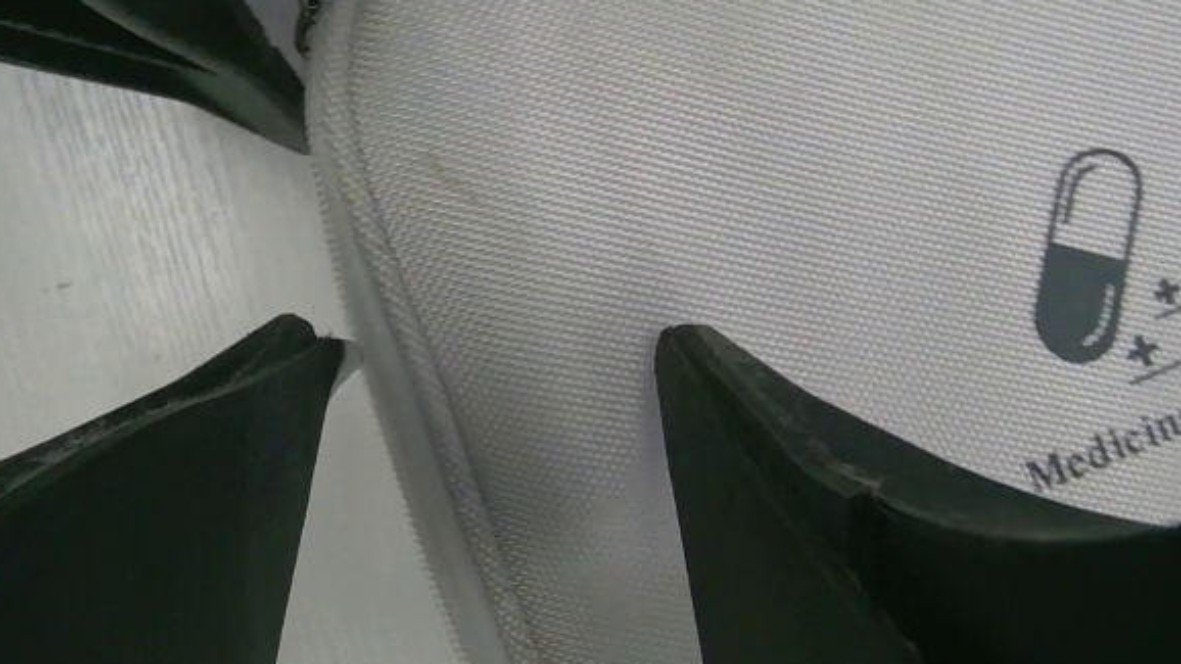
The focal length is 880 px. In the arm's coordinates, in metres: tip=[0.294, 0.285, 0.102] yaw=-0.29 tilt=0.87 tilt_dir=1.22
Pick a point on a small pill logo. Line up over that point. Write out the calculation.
Small pill logo: pixel (1098, 197)
Where the gripper would land: (494, 351)
Gap right in the image ~ 0.111 m
Gap up in the image ~ 0.028 m
Image right, in the arm's axes = (cos(yaw), sin(yaw)) = (cos(-0.29), sin(-0.29)) = (0.958, -0.286)
Image up, in the arm's axes = (-sin(yaw), cos(yaw)) = (0.286, 0.958)
Move = gap right * image right + gap up * image up = 0.111 * (0.958, -0.286) + 0.028 * (0.286, 0.958) = (0.114, -0.005) m
Goal = tip + move = (0.294, 0.285) + (0.114, -0.005) = (0.408, 0.280) m
Length of the move = sqrt(0.114**2 + (-0.005)**2) = 0.114 m
Lined up before the move (within 0.02 m)? 0.114 >= 0.02, so no
